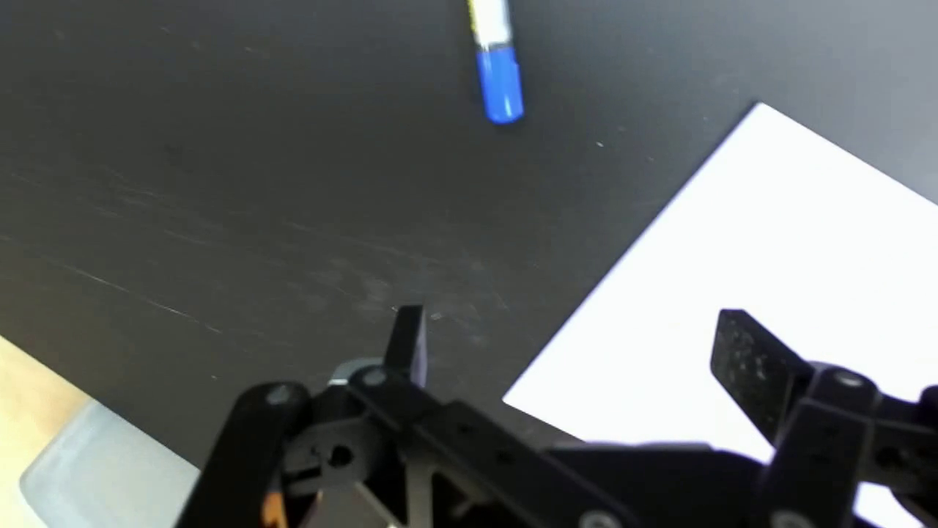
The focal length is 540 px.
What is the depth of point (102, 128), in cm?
33.7
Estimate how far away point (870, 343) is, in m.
0.334
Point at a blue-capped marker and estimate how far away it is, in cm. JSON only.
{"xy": [500, 78], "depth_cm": 26.3}
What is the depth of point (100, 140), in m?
0.342
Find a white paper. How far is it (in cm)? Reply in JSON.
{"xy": [793, 237], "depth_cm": 30.3}
